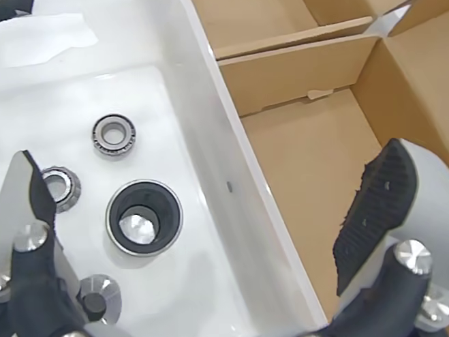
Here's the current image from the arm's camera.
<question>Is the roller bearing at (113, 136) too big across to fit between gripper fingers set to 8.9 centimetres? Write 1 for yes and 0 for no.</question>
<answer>0</answer>
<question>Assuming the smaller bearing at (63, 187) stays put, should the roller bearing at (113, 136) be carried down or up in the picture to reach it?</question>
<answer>down</answer>
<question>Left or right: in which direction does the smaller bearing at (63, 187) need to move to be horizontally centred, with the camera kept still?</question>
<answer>right</answer>
